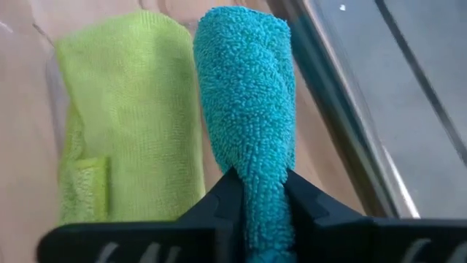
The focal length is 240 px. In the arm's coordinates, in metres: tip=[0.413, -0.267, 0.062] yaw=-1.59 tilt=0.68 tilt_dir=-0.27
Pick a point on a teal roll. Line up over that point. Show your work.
Teal roll: at (248, 109)
Spot straight below the gripper: (257, 172)
Gap right in the image: about -0.010 m
Gap up in the image: about 0.019 m
Image right, in the arm's axes = (cos(yaw), sin(yaw)) = (cos(-1.59), sin(-1.59)) = (-0.019, -1.000)
Image up, in the arm's axes = (-sin(yaw), cos(yaw)) = (1.000, -0.019)
Move = gap right * image right + gap up * image up = -0.010 * (-0.019, -1.000) + 0.019 * (1.000, -0.019) = (0.019, 0.010) m
Goal = tip + move = (0.413, -0.267) + (0.019, 0.010) = (0.432, -0.257) m
Distance to move = sqrt(0.019^2 + 0.010^2) = 0.021 m
Lined up already (within 0.02 m)? 0.021 >= 0.02, so no
